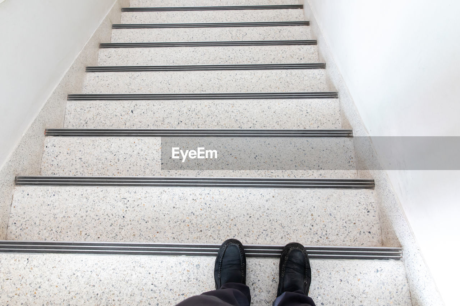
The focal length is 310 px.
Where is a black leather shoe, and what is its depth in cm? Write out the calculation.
Pixel: (294, 269)
Edge pixels: (294, 291), (295, 242)
Size in pixels = √((295 - 294)² + (291 - 242)²) = 49 px
True size ≈ 16.0 cm
Depth = focal length × true size / size in pixels = 310 × 16.0 / 49 = 101.2 cm
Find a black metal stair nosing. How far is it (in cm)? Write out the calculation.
Pixel: (202, 182)
Edge pixels: (14, 182), (373, 184)
Size in pixels = √((373 - 14)² + (184 - 182)²) = 359 px
True size ≈ 138.8 cm
Depth = focal length × true size / size in pixels = 310 × 138.8 / 359 = 119.9 cm
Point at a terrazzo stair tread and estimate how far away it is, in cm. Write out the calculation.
Pixel: (193, 216)
Edge pixels: (11, 213), (378, 219)
Size in pixels = √((378 - 11)² + (219 - 213)²) = 367 px
True size ≈ 137.9 cm
Depth = focal length × true size / size in pixels = 310 × 137.9 / 367 = 116.5 cm
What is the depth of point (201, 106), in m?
1.455
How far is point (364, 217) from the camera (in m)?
1.141
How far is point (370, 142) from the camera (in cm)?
119.4
